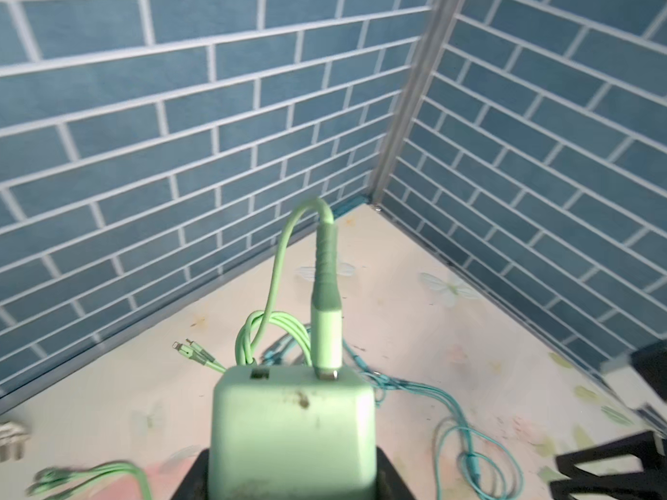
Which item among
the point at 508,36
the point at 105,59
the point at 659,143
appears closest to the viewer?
the point at 105,59

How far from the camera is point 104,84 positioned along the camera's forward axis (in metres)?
0.27

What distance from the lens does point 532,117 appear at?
571 mm

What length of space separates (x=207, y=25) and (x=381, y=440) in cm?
49.7

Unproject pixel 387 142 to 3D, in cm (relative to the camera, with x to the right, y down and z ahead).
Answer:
(10.8, -21.1, 73.4)

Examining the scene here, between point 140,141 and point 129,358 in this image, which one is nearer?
point 140,141

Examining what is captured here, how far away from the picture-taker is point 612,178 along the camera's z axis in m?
0.54

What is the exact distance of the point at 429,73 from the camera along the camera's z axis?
0.64 meters

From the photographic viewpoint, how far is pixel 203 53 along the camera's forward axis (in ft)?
1.05

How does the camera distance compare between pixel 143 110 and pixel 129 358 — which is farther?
pixel 129 358

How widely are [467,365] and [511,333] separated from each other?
0.12m

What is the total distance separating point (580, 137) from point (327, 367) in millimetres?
609

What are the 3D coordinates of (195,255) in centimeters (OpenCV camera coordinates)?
(-22.3, 1.0, 49.1)

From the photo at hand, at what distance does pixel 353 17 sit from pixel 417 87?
9.27 inches

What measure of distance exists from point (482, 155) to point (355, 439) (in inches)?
25.69

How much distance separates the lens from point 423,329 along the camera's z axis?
579mm

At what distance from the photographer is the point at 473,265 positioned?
0.74m

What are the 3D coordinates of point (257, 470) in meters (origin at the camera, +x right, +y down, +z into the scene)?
(-0.018, 0.047, 0.069)

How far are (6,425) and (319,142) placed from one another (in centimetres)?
55.6

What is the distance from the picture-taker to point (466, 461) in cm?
44.8

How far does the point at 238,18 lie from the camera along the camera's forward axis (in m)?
0.33

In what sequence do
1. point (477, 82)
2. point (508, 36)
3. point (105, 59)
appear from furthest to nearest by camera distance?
point (477, 82) > point (508, 36) > point (105, 59)

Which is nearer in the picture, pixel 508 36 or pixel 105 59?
pixel 105 59
